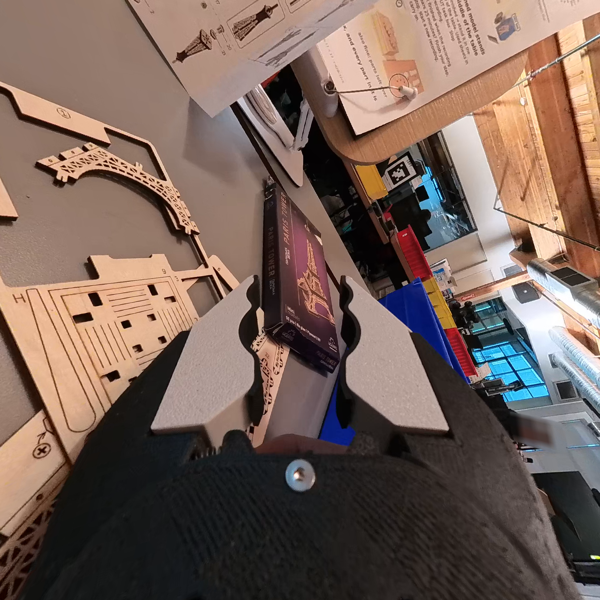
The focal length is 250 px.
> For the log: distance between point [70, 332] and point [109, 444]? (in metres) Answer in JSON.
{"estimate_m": 0.050}
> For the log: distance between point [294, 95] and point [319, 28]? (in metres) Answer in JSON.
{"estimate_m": 1.548}
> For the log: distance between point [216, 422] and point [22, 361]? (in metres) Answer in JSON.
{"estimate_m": 0.067}
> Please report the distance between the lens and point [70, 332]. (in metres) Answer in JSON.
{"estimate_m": 0.086}
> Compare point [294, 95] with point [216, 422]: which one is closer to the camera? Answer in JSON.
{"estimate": "point [216, 422]"}
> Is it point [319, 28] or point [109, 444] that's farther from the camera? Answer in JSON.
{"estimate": "point [319, 28]"}
